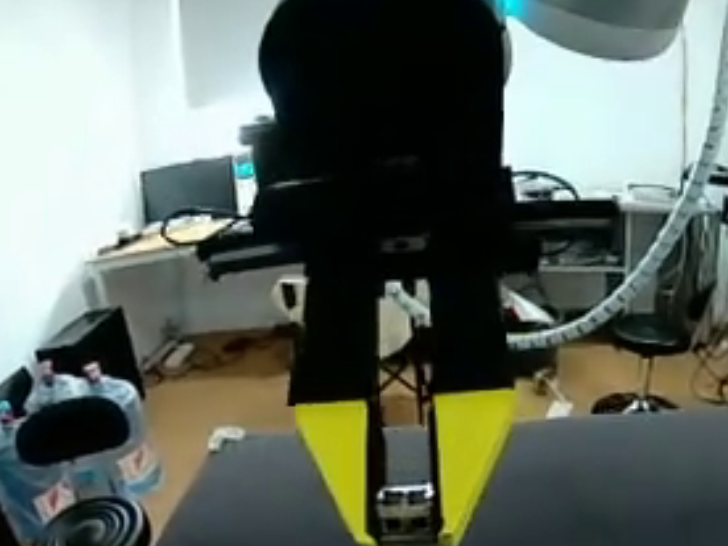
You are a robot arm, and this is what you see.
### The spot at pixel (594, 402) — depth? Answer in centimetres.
205.4 centimetres.

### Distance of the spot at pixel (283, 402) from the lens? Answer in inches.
96.3 inches.

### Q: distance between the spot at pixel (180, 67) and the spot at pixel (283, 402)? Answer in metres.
2.014 metres.

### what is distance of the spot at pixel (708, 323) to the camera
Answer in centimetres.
241.1 centimetres.

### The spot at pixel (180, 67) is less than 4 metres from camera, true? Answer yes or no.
Yes.

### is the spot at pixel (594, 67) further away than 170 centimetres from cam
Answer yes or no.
Yes.

